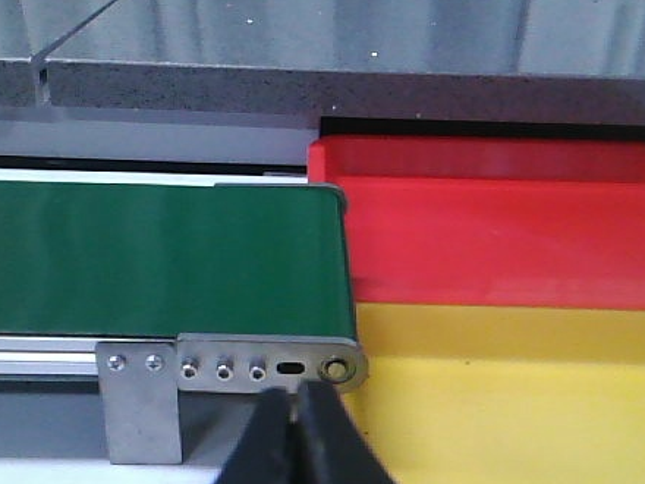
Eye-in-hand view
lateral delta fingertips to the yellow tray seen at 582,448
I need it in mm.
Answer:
132 mm right
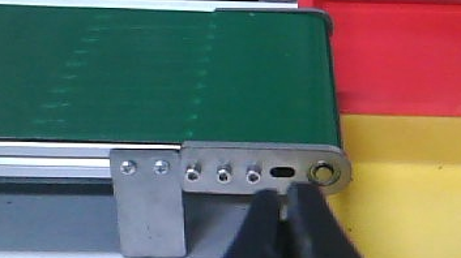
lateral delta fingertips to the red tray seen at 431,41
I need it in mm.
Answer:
120 mm right
